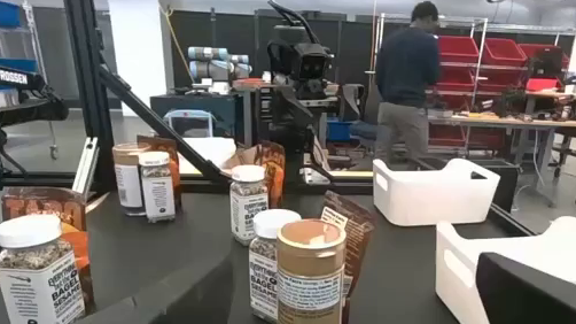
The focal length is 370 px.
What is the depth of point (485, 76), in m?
4.315
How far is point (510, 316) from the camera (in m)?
0.089
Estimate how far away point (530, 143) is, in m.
4.008
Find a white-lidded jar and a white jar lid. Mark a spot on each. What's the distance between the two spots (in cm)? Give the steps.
White-lidded jar: pixel (265, 264), depth ≈ 35.0 cm
White jar lid: pixel (244, 172), depth ≈ 50.9 cm
Difference in the image plane ≈ 11.2 cm
Depth difference = 50.9 - 35.0 = 15.9 cm
Straight-line distance = sqrt(difference in the image plane^2 + depth difference^2) = sqrt(11.2^2 + 15.9^2) = 19.4 cm
